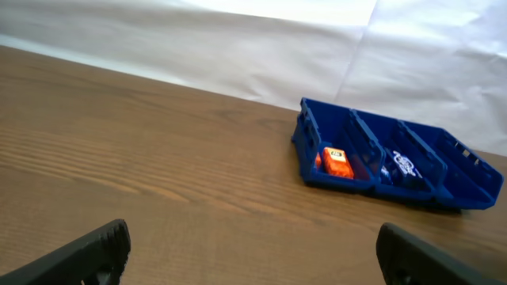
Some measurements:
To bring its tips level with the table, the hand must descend 6.5 inches.
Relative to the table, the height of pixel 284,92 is 1.7 inches.
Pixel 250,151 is 0.0 inches above the table.
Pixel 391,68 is 5.9 inches above the table.
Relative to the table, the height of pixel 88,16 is 4.2 inches.
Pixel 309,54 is 5.4 inches above the table.
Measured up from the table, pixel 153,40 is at 3.5 inches.
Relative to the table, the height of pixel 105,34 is 3.0 inches.
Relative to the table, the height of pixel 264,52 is 4.7 inches.
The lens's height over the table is 9.6 inches.
